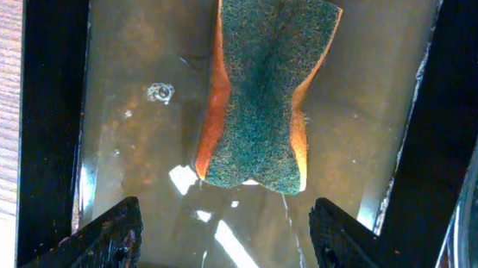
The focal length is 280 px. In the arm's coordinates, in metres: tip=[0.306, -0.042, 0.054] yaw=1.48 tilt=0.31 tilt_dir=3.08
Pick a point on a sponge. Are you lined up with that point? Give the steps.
Sponge: at (262, 87)
Going straight down, the gripper lands at: (224, 186)
Error right in the image ≈ 0.015 m
Error up in the image ≈ 0.042 m
Image right, in the arm's axes = (cos(yaw), sin(yaw)) = (cos(1.48), sin(1.48)) = (0.091, 0.996)
Image up, in the arm's axes = (-sin(yaw), cos(yaw)) = (-0.996, 0.091)
Move = error right × image right + error up × image up = 0.015 × (0.091, 0.996) + 0.042 × (-0.996, 0.091) = (-0.040, 0.019) m
Goal = tip + move = (0.306, -0.042) + (-0.040, 0.019) = (0.266, -0.023) m
Distance to move = √((-0.040)² + 0.019²) = 0.044 m
Lined up (within 0.02 m)? 0.044 ≥ 0.02, so no
